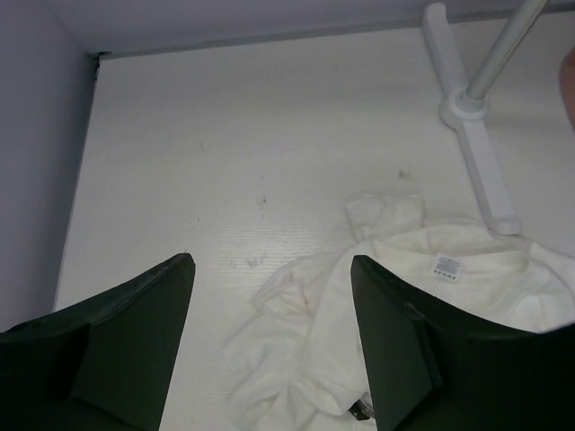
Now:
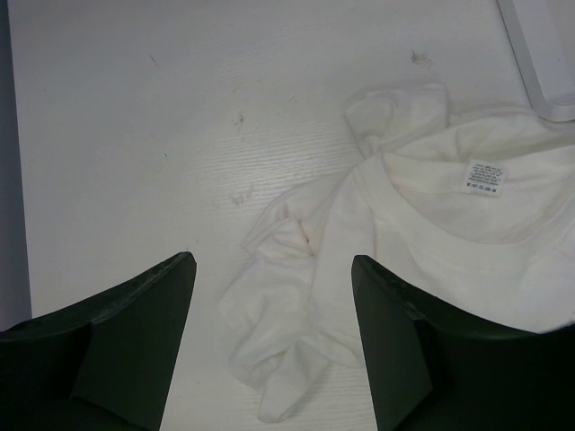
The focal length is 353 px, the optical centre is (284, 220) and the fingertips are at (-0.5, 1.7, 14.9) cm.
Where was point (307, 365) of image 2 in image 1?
[295, 411]
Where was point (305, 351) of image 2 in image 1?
[295, 397]
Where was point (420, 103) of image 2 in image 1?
[402, 207]
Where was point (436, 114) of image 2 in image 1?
[414, 217]
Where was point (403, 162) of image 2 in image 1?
[387, 249]
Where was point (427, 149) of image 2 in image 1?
[405, 241]
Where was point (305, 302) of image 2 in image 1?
[300, 352]
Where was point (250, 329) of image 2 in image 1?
[248, 373]
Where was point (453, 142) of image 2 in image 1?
[425, 239]
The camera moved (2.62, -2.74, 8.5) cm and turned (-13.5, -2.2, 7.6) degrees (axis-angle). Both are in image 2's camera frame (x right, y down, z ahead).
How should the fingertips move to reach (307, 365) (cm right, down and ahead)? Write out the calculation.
In image 1: (295, 411)
Lens distortion: small
Corrected for the turn = (295, 411) rotated by (13.5, 2.2, -7.6) degrees = (325, 311)
Shift in y = 311 - 365 = -54 px
Pixels from centre = 311 - 220 = 91 px
Depth = (focal length · move down - pixels from centre · move ahead) / shift = (353 · (-2.74) - 91 · 8.5) / (-54) = (-967.22 - 773.5) / (-54) = -1740.72 / (-54) = 32.2 cm
Right of the camera = (x - centre x) · depth / focal length = (307 - 284) · 32.2 / 353 = 2.1 cm
Down from the camera = (y - centre y) · depth / focal length = (365 - 220) · 32.2 / 353 = 13.2 cm
From the fingertips = (right, down, depth) - fingertips = (2.1, 13.2, 32.2) - (-0.5, 1.7, 14.9) = (2.6, 11.5, 17.3) cm
Between the fingers? no
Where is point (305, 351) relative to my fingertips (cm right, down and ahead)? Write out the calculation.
In image 1: (295, 397)
Lens distortion: small
Corrected for the turn = (295, 397) rotated by (13.5, 2.2, -7.6) degrees = (323, 299)
Shift in y = 299 - 351 = -52 px
Pixels from centre = 299 - 220 = 79 px
Depth = (focal length · move down - pixels from centre · move ahead) / shift = (353 · (-2.74) - 79 · 8.5) / (-52) = (-967.22 - 671.5) / (-52) = -1638.72 / (-52) = 31.5 cm
Right of the camera = (x - centre x) · depth / focal length = (305 - 284) · 31.5 / 353 = 1.9 cm
Down from the camera = (y - centre y) · depth / focal length = (351 - 220) · 31.5 / 353 = 11.7 cm
From the fingertips = (right, down, depth) - fingertips = (1.9, 11.7, 31.5) - (-0.5, 1.7, 14.9) = (2.4, 10.0, 16.6) cm
Between the fingers? no
